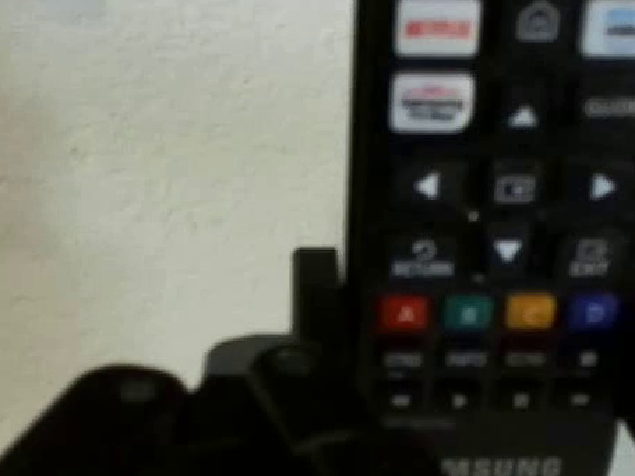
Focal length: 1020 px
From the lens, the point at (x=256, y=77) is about 36 cm away.
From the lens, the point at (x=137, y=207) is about 34 cm away.
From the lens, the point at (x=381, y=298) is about 15 cm away.
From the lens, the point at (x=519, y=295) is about 15 cm away.
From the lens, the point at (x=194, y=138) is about 35 cm away.
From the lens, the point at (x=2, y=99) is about 32 cm away.
